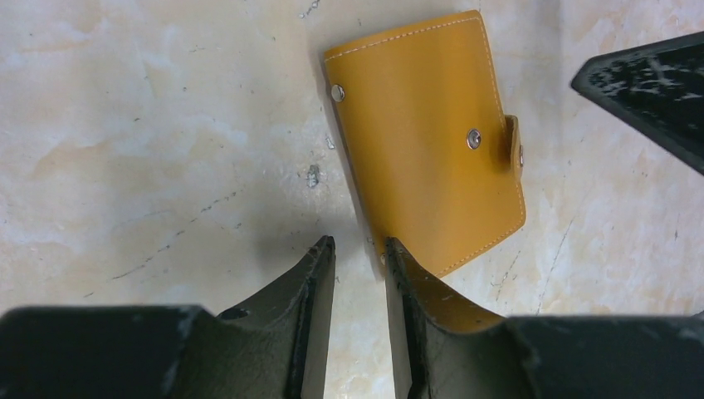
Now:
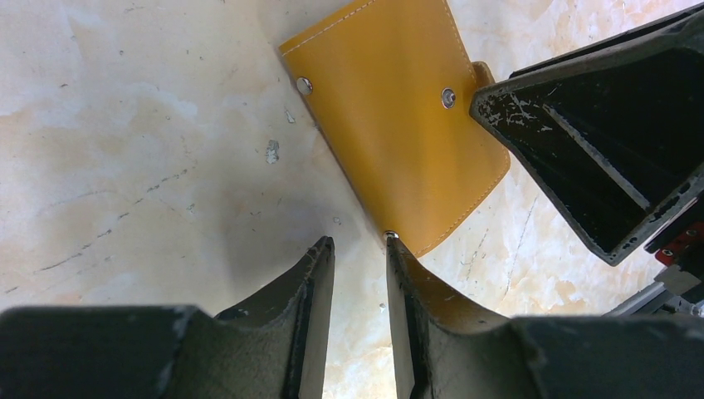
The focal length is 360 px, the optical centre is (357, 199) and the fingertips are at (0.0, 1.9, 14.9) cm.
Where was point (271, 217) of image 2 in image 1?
[309, 236]
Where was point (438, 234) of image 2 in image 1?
[465, 255]
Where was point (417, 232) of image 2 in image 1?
[440, 250]
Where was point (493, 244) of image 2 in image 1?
[525, 266]
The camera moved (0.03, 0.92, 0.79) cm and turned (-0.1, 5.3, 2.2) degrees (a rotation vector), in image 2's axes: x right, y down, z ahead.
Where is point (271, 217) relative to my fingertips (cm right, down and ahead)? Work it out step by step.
Match in image 1: (309, 236)
Lens distortion: small
With the camera's turn undone = (309, 236) rotated by (0.1, -5.3, -2.2) degrees = (276, 238)
Parallax in y = 238 - 217 = 21 px
Pixels from centre = 238 - 199 = 39 px
Depth = (focal length * move down - pixels from centre * move ahead) / parallax = (360 * 0.92 - 39 * 0.79) / 21 = (331.2 - 30.81) / 21 = 300.39 / 21 = 14.3 cm
Right of the camera = (x - centre x) * depth / focal length = (271 - 357) * 14.3 / 360 = -3.4 cm
Down from the camera = (y - centre y) * depth / focal length = (217 - 199) * 14.3 / 360 = 0.7 cm
Offset = (right, down, depth) - fingertips = (-3.4, 0.7, 14.3) - (0.0, 1.9, 14.9) = (-3.4, -1.2, -0.6) cm
Would closing now pinch that exact spot? maybe
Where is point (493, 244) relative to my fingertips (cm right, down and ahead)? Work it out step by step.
Match in image 1: (525, 266)
Lens distortion: small
With the camera's turn undone = (525, 266) rotated by (0.1, -5.3, -2.2) degrees = (488, 257)
Parallax in y = 257 - 244 = 13 px
Pixels from centre = 257 - 199 = 58 px
Depth = (focal length * move down - pixels from centre * move ahead) / parallax = (360 * 0.92 - 58 * 0.79) / 13 = (331.2 - 45.82) / 13 = 285.38 / 13 = 22.0 cm
Right of the camera = (x - centre x) * depth / focal length = (493 - 357) * 22.0 / 360 = 8.3 cm
Down from the camera = (y - centre y) * depth / focal length = (244 - 199) * 22.0 / 360 = 2.8 cm
Offset = (right, down, depth) - fingertips = (8.3, 2.8, 22.0) - (0.0, 1.9, 14.9) = (8.3, 0.9, 7.1) cm
Would closing now pinch that exact spot? no
